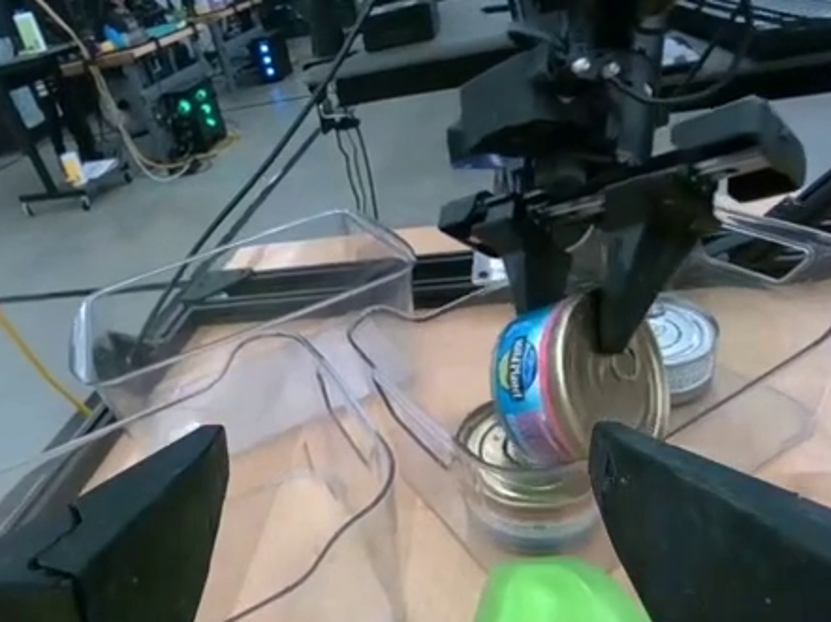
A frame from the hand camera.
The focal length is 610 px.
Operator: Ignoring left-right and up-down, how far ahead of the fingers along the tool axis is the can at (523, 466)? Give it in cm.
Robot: approx. 16.5 centimeters
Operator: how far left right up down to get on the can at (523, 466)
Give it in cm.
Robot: right by 7.3 centimeters; down by 10.7 centimeters
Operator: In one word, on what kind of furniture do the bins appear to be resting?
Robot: Table
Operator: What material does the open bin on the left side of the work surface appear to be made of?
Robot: It appears to be made of clear plastic.
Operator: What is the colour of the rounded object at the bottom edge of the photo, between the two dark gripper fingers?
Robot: Bright green
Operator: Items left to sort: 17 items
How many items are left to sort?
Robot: There are 17 items left to sort.
